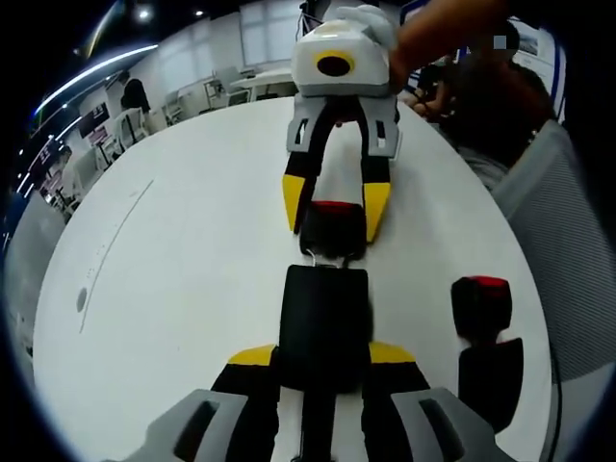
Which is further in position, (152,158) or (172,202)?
(152,158)

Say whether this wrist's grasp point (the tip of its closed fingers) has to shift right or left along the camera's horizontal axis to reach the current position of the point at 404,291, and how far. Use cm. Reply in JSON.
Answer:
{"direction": "right", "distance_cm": 6.4}

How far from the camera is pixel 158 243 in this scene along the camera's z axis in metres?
0.182

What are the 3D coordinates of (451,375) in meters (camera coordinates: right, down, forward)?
(0.098, 0.094, 0.101)

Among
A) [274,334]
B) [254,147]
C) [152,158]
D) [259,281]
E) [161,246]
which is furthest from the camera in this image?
[152,158]

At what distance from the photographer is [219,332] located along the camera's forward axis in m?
0.130

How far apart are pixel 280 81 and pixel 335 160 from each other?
179.0 centimetres

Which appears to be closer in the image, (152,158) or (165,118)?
(152,158)

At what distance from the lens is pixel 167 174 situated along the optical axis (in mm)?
275

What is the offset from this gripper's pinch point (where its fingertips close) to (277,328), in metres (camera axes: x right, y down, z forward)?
(-0.031, -0.001, 0.017)

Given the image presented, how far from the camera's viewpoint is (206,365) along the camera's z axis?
0.114 m

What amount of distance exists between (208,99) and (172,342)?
189.80 inches

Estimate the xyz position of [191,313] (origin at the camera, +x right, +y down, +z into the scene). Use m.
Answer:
(-0.104, 0.055, 0.138)

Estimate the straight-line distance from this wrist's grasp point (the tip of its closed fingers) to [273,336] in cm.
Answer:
3.7

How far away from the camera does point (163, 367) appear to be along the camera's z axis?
0.108m

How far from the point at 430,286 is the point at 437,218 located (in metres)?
0.082

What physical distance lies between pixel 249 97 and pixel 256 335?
2.205 m

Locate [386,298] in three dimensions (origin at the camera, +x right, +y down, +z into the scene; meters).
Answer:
(0.051, 0.039, 0.142)

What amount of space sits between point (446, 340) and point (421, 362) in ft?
0.088

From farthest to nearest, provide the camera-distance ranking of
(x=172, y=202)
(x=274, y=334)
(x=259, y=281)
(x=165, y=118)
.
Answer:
(x=165, y=118) > (x=172, y=202) > (x=259, y=281) > (x=274, y=334)

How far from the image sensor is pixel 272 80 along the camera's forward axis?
1354 millimetres

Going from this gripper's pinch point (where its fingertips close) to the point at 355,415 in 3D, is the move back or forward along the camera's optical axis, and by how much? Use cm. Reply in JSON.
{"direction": "back", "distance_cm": 2.1}

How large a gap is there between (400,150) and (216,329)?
1.068 ft

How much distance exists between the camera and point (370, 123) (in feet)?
0.467

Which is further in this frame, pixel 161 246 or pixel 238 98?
pixel 238 98

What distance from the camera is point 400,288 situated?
5.76 inches

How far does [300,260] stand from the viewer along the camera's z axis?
165mm
